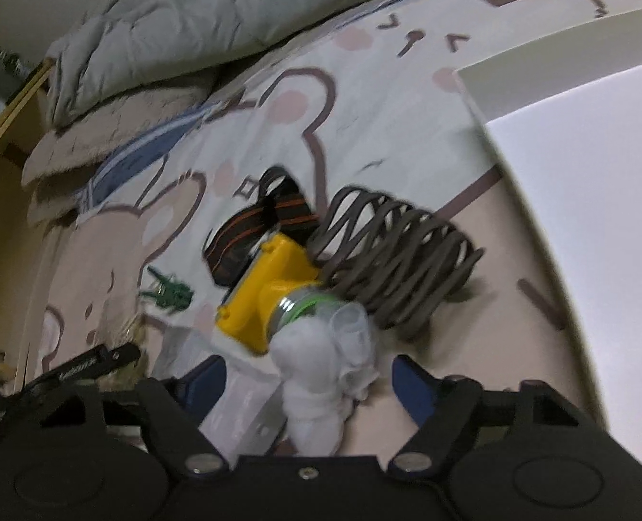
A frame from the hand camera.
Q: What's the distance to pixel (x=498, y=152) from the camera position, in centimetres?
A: around 16.5 centimetres
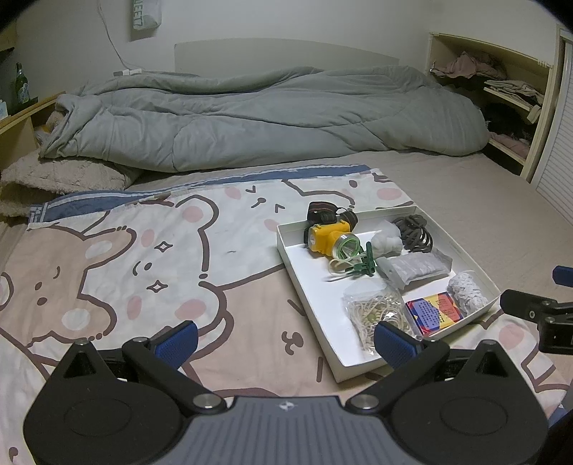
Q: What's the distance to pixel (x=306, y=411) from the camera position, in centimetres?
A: around 5.7 centimetres
